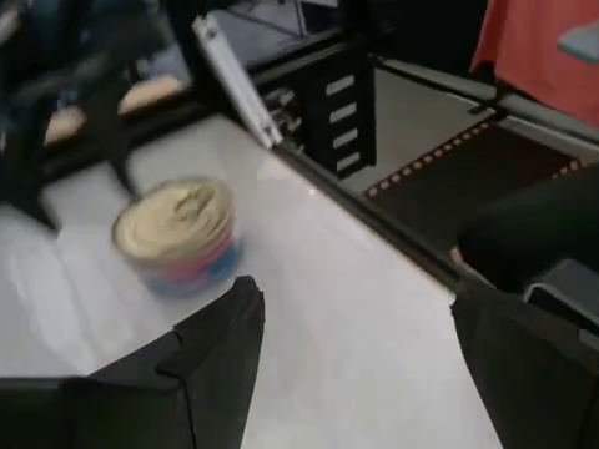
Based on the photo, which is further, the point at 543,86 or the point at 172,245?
the point at 543,86

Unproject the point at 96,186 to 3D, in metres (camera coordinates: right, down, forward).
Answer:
(-0.199, -0.037, 0.407)

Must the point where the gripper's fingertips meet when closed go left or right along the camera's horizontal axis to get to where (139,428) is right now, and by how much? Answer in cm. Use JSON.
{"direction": "left", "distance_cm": 3.5}

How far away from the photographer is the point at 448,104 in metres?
2.021

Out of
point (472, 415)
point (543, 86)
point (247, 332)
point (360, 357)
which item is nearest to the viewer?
point (247, 332)

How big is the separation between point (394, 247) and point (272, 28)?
11.795 ft

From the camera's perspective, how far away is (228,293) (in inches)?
3.81

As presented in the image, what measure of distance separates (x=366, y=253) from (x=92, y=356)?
19.2 cm

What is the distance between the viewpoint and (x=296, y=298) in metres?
0.270

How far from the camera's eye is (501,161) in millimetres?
1623

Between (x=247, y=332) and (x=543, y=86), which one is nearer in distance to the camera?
(x=247, y=332)

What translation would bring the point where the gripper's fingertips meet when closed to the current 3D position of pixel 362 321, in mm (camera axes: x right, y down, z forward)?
(23, 40, 141)

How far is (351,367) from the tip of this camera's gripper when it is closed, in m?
0.135

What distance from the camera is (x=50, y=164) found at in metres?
0.427

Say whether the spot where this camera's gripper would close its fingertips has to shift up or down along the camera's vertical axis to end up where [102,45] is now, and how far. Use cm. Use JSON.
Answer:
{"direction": "up", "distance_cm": 10.8}

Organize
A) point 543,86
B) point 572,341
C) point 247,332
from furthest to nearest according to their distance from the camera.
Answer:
point 543,86 → point 247,332 → point 572,341

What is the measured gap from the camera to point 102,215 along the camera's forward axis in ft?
1.215

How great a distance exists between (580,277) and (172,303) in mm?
244

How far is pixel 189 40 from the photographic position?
452 millimetres

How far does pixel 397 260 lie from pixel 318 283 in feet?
0.190

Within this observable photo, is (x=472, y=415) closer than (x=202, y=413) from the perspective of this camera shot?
No

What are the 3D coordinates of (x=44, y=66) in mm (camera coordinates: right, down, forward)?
(-129, -80, 211)

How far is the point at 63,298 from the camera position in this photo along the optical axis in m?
0.301

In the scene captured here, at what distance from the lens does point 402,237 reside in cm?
29.5

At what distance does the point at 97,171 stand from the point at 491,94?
2.041 m

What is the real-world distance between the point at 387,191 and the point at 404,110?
668 mm

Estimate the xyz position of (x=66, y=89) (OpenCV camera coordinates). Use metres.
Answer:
(-0.119, -0.069, 0.212)
